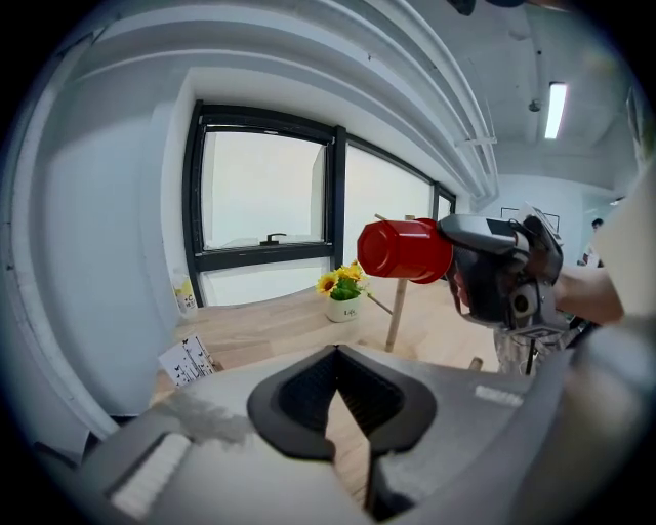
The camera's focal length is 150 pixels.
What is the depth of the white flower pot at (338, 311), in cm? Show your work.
Real size ≈ 10.6 cm
Edges: (326, 310), (357, 308)
Size in the image = √((357 − 326)² + (310 − 308)²) = 31 px
Distance = focal length × real size ÷ size in the image = 150 × 10.6 ÷ 31 = 51.3 cm
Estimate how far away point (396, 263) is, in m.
0.115
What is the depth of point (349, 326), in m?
0.478
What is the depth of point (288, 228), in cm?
97.2
